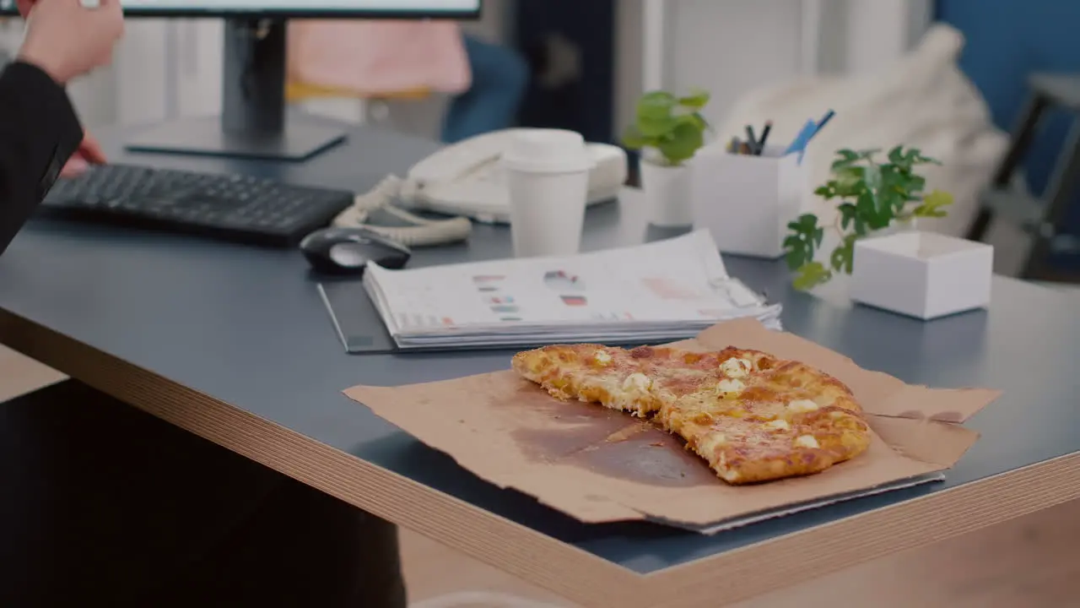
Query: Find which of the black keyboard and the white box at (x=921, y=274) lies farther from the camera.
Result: the black keyboard
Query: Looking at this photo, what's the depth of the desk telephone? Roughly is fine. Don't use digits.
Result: two hundred forty-nine centimetres
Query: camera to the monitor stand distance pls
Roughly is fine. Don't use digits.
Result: two hundred eighty-six centimetres
